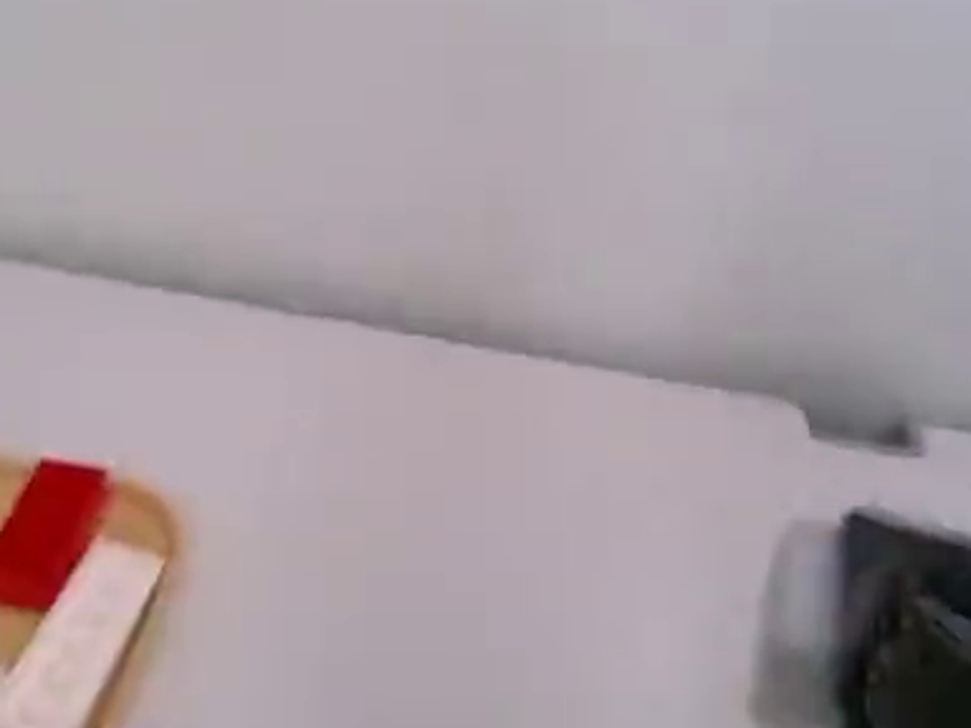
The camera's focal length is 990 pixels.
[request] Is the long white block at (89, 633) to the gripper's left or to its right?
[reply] Left
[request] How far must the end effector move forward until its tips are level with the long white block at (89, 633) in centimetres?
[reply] 21.6 cm
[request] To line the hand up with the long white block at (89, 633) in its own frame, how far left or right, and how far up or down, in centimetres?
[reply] Left 11.6 cm, then down 21.3 cm
